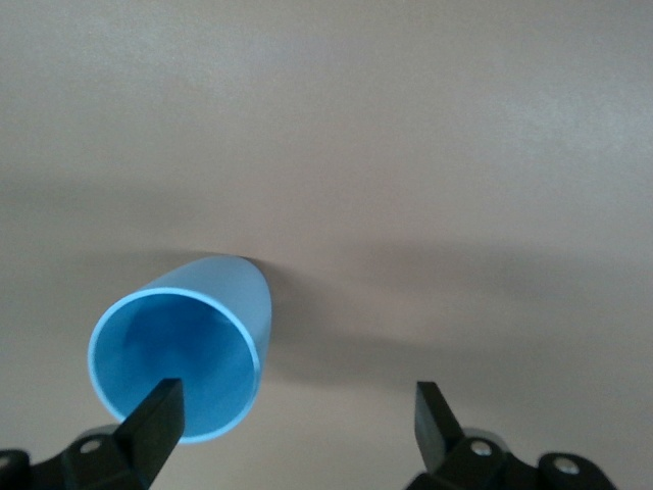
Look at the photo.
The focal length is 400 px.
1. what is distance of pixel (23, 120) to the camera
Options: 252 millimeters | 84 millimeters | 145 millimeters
252 millimeters
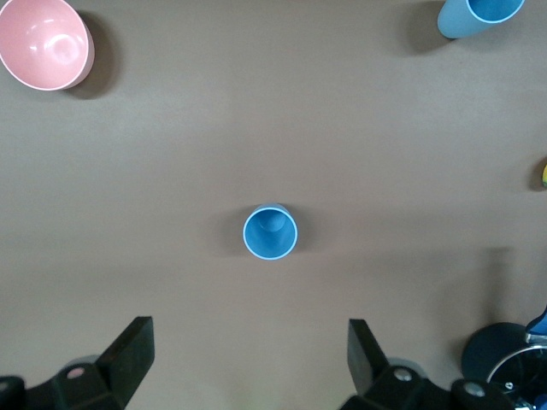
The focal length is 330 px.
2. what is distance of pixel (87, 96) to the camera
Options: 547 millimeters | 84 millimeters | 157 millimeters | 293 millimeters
547 millimeters
